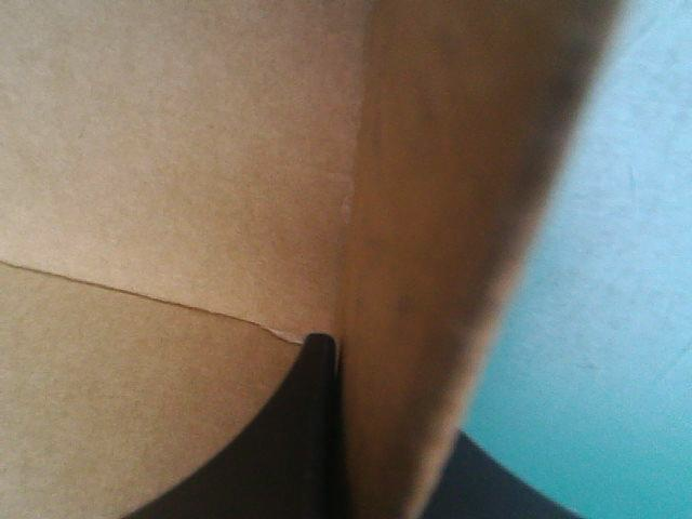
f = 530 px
Depth-wise, point (554, 360) exceeds point (410, 461) by 11 cm.
